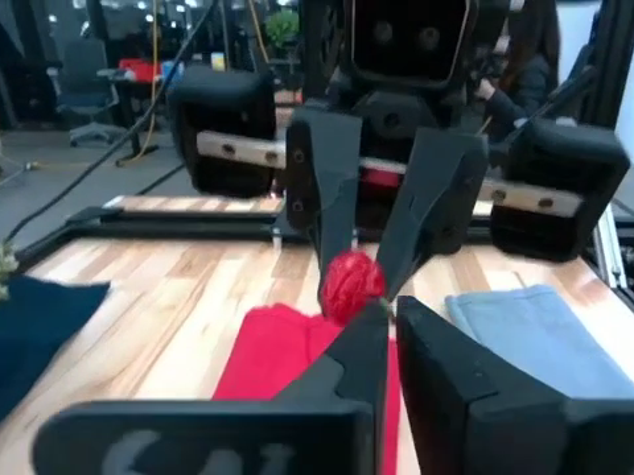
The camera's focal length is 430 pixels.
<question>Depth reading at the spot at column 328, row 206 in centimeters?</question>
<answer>15.2</answer>
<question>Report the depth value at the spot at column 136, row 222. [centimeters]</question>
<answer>68.2</answer>
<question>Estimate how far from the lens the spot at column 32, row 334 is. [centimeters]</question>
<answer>42.0</answer>
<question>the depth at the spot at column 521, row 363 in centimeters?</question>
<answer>35.7</answer>
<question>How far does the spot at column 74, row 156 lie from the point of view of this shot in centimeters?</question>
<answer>440.6</answer>
